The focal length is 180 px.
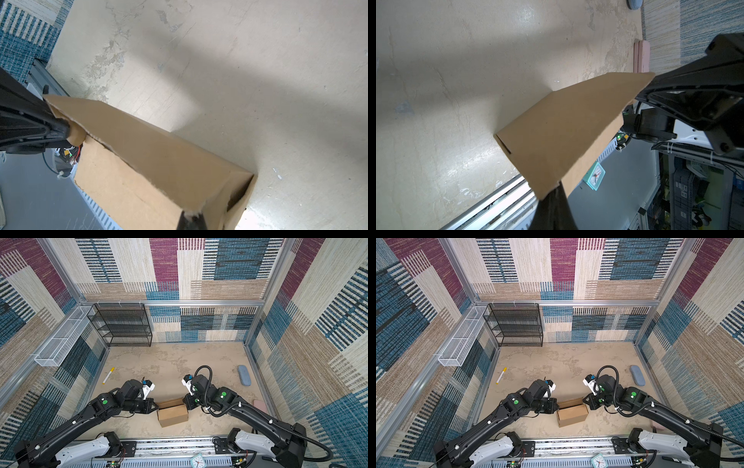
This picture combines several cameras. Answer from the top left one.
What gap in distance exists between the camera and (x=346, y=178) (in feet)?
0.657

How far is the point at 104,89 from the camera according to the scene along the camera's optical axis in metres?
0.414

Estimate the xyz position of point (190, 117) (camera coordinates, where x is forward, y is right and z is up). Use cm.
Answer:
(30.5, 1.2, -0.4)

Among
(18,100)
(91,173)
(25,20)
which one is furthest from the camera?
(25,20)

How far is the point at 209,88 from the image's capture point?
29.5 cm

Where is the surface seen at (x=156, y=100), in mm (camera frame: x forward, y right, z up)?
(343, -50, 25)

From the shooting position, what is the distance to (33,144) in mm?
158

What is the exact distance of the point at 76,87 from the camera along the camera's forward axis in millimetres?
468

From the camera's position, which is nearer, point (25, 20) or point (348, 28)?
point (348, 28)

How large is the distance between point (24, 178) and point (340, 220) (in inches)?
27.56

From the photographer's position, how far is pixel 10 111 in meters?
0.137

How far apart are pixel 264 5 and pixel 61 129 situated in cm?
29.6

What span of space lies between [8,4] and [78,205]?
505mm

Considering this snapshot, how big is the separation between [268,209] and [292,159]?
0.069 meters

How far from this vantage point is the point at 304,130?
225 millimetres

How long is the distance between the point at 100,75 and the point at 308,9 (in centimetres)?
40.4

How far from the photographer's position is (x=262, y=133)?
24.8 centimetres

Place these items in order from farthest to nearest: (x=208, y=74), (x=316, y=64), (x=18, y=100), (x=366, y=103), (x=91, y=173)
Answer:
1. (x=208, y=74)
2. (x=316, y=64)
3. (x=366, y=103)
4. (x=91, y=173)
5. (x=18, y=100)

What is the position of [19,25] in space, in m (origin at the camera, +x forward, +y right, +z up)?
(0.526, -0.449, 0.229)

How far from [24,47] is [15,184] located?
37.2cm

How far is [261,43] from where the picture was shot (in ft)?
0.866

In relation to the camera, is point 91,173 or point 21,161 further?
point 21,161

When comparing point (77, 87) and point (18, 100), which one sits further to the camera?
point (77, 87)
